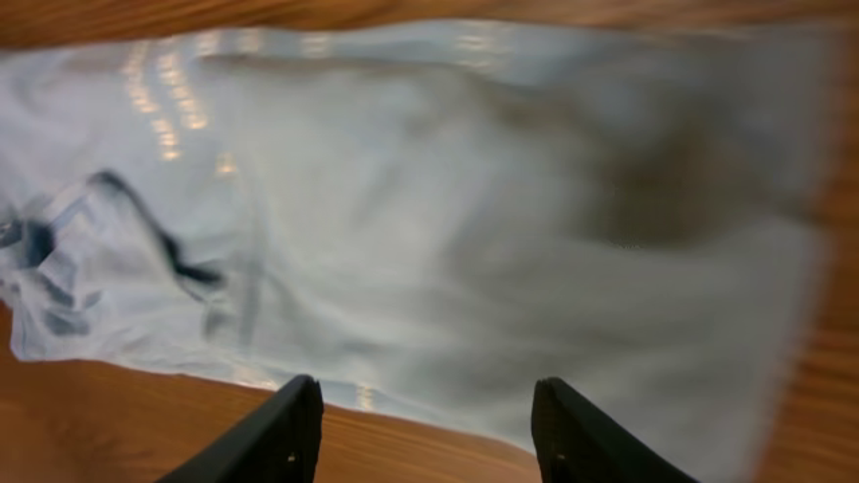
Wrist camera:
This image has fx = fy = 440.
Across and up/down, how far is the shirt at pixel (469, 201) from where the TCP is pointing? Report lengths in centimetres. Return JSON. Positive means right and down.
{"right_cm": 1.7, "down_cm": -1.3}
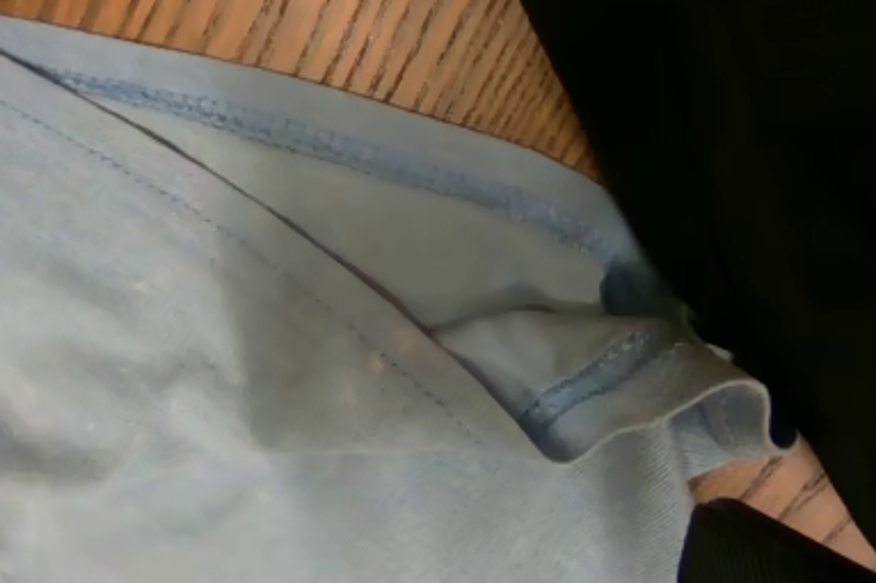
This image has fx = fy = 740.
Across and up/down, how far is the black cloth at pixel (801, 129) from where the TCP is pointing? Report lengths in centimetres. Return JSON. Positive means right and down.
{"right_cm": 8.0, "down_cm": -3.9}
